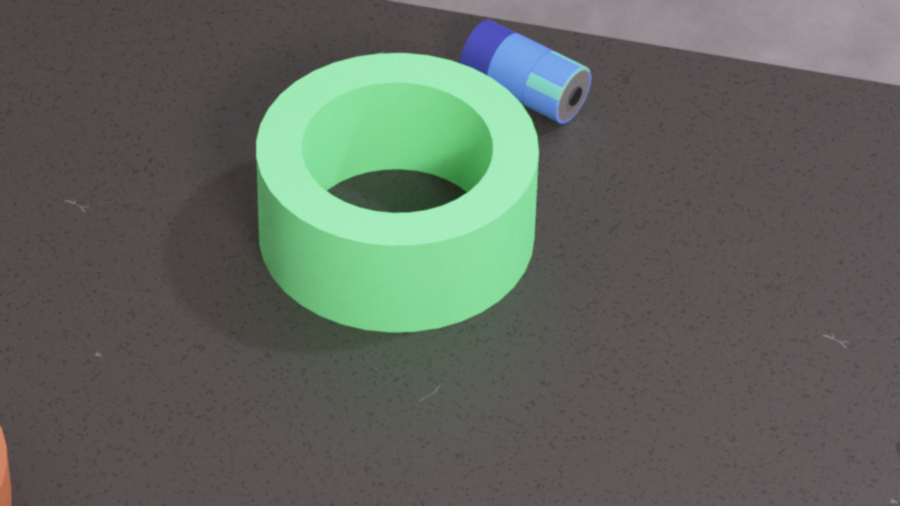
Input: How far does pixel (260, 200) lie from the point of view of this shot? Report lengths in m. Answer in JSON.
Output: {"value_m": 1.33}
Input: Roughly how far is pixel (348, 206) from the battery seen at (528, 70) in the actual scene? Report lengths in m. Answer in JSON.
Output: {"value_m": 0.13}
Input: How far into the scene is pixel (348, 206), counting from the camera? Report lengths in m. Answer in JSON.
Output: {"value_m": 1.31}
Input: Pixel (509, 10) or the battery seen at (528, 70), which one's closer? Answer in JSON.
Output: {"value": "battery seen at (528, 70)"}
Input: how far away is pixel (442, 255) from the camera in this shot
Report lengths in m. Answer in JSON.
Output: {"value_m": 1.30}
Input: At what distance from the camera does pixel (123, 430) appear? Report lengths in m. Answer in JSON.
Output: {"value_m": 1.29}
